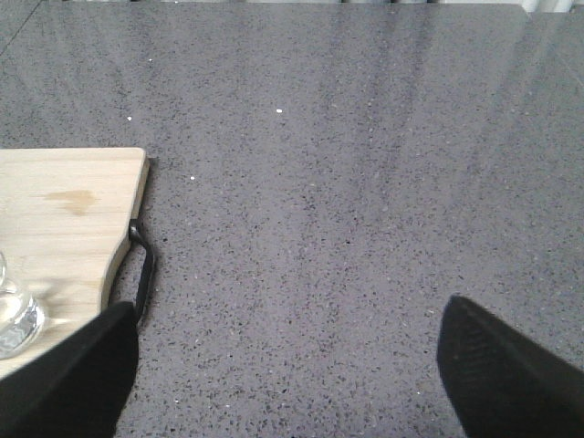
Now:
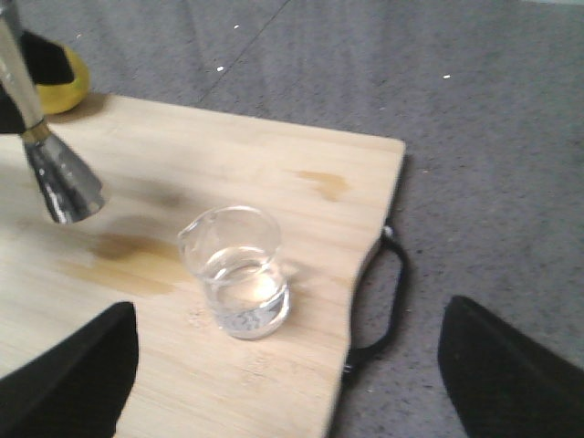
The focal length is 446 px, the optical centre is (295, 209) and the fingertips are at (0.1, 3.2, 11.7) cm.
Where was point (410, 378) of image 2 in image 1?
[158, 341]
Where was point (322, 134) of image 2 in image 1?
[67, 154]
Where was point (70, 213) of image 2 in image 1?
out of view
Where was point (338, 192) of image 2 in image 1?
[85, 206]
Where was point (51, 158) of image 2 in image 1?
out of view
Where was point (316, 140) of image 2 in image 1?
[62, 161]
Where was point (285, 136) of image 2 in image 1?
[30, 162]
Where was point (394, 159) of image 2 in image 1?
[136, 165]
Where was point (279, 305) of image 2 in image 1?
[33, 320]
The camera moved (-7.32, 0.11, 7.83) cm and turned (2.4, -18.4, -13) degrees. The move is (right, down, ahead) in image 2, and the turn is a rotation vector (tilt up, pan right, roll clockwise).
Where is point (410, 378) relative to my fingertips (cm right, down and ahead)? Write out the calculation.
Match in image 1: (158, 341)
Lens distortion: small
Without the rotation = (158, 341) rotated by (-2.4, 18.4, 13) degrees = (277, 337)
Parallax in x = 277 − 410 = -133 px
Pixels from centre = 277 − 295 = -18 px
Depth = (focal length × move right − pixels from centre × move ahead) / parallax = (446 × (-7.32) − (-18) × 7.83) / (-133) = (-3264.72 − (-140.94)) / (-133) = -3123.78 / (-133) = 23.5 cm
Right of the camera = (x − centre x) × depth / focal length = (410 − 295) × 23.5 / 446 = 6.1 cm
Down from the camera = (y − centre y) × depth / focal length = (378 − 209) × 23.5 / 446 = 8.9 cm
From the fingertips = (right, down, depth) − fingertips = (6.1, 8.9, 23.5) − (0.1, 3.2, 11.7) = (6.0, 5.7, 11.8) cm
Would the fingertips close on that exact spot? no
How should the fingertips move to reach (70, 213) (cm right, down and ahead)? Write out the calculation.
Match in image 1: out of view, so can't triangulate
Estimated depth ≈ 25.5 cm
Right of the camera ≈ -12.7 cm
Down from the camera ≈ 0.3 cm
From the fingertips = (right, down, depth) − fingertips = (-12.7, 0.3, 25.5) − (0.1, 3.2, 11.7) = (-12.8, -2.9, 13.8) cm
Would the fingertips close on that exact spot? no
